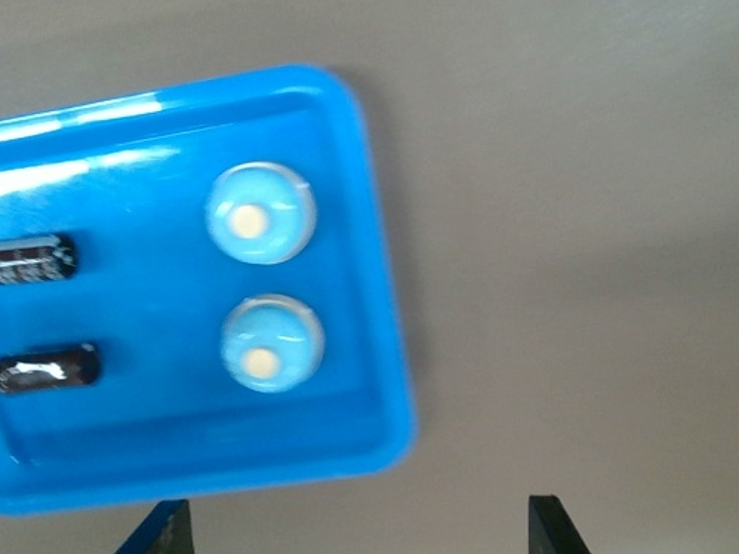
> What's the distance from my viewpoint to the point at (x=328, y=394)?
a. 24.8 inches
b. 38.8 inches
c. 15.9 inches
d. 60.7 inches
c. 15.9 inches
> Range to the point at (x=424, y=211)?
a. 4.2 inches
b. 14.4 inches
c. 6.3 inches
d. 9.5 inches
b. 14.4 inches
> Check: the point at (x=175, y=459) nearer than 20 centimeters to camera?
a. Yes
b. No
b. No
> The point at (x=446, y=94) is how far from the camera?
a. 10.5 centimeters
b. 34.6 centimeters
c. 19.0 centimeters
b. 34.6 centimeters
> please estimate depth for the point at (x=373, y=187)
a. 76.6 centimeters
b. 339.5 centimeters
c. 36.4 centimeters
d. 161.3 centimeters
c. 36.4 centimeters
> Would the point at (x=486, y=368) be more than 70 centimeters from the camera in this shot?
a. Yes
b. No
b. No
